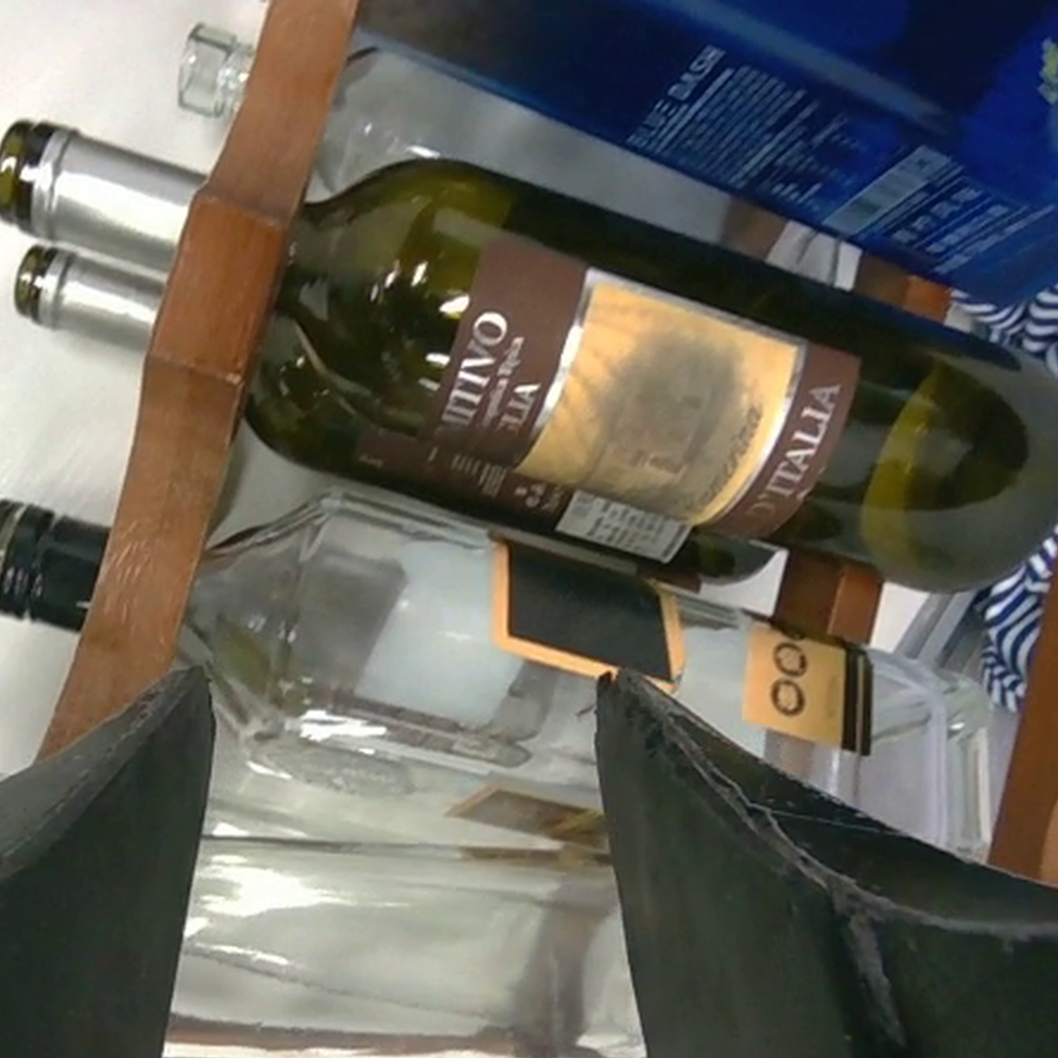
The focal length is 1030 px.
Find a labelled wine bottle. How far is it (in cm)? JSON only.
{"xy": [540, 334], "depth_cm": 25.2}
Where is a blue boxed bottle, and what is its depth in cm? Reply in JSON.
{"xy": [933, 124], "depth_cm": 27.0}
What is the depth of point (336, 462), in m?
0.29
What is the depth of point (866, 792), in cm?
25.9
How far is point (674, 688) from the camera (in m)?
0.25
